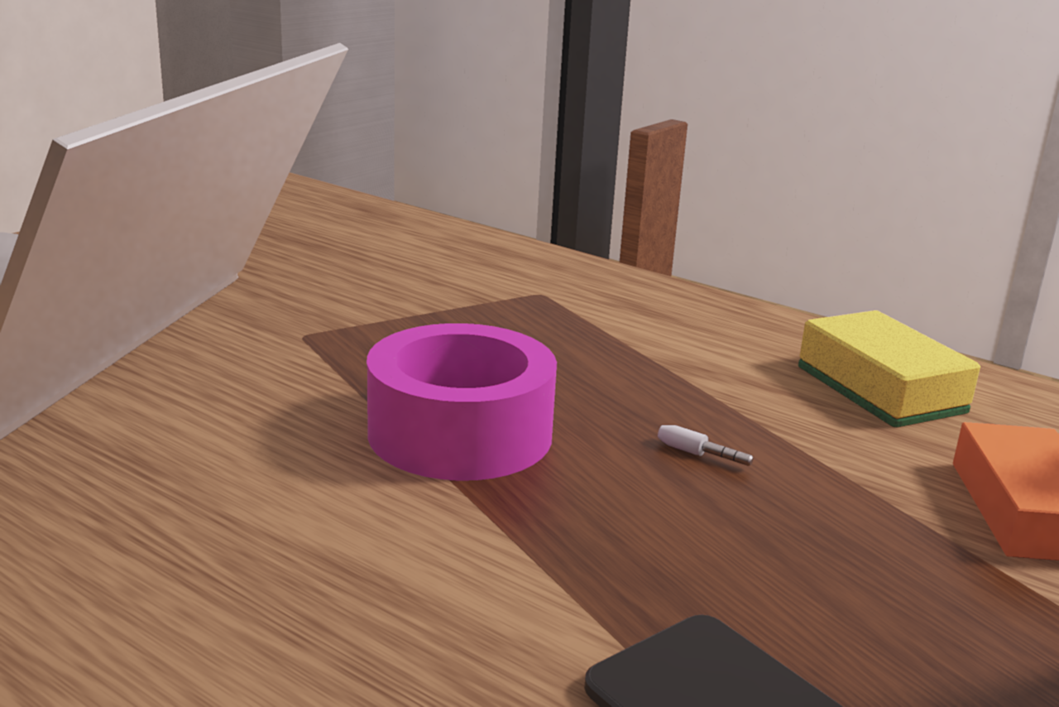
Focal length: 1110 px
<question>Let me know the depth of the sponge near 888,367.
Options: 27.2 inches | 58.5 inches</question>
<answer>27.2 inches</answer>
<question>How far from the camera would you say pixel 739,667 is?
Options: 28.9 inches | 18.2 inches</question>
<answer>18.2 inches</answer>
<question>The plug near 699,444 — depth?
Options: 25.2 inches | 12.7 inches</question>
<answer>25.2 inches</answer>
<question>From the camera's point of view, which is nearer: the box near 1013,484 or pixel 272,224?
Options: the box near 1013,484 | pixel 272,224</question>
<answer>the box near 1013,484</answer>
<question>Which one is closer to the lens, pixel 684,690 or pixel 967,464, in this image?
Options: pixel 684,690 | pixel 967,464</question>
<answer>pixel 684,690</answer>
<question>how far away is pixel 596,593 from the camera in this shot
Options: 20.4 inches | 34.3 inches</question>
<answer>20.4 inches</answer>
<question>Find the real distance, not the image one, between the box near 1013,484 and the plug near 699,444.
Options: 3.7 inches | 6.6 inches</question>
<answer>6.6 inches</answer>
